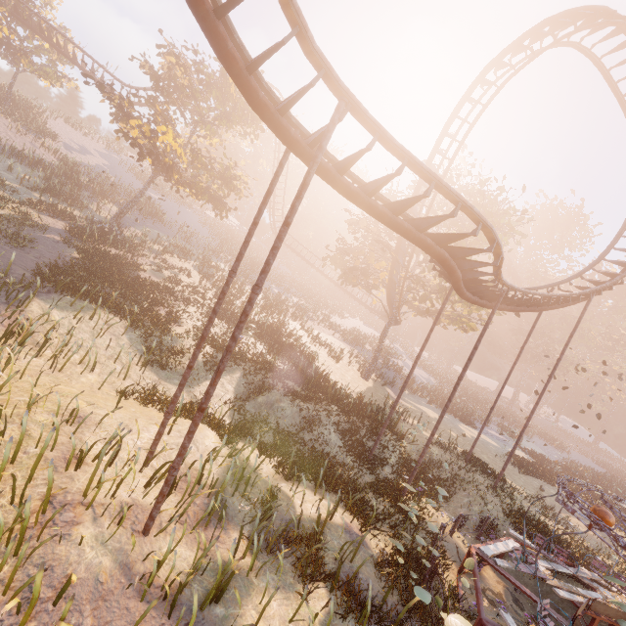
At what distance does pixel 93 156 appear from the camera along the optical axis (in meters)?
40.3

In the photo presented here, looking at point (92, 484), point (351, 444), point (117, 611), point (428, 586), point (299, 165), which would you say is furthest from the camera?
point (299, 165)

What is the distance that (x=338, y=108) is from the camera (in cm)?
591

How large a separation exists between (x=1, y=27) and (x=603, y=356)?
9275 cm

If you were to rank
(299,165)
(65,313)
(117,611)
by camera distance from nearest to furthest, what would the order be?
(117,611) → (65,313) → (299,165)

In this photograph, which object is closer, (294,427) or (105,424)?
(105,424)

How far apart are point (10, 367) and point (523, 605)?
60.2 feet

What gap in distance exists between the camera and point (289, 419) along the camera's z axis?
14914 mm

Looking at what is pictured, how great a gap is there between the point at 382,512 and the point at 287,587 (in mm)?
5070

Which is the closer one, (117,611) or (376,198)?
(117,611)

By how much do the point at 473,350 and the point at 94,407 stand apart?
13432mm

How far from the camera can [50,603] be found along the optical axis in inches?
184

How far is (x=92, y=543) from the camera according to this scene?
5.53 m

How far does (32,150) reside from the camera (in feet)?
88.0

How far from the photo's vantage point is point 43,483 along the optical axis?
616 centimetres

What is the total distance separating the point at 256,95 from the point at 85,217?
24.1 metres

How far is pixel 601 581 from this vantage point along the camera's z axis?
39.2 ft

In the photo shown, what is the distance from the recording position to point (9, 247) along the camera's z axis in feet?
47.5

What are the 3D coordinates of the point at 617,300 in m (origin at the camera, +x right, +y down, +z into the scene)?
(55.39, -2.22, 56.91)

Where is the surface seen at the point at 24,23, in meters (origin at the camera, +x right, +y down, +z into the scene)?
(-26.67, -26.77, 28.98)

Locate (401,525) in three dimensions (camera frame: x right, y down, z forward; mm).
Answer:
(3257, 7827, 11516)

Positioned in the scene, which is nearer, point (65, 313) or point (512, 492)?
point (65, 313)

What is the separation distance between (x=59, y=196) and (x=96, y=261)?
34.8 ft
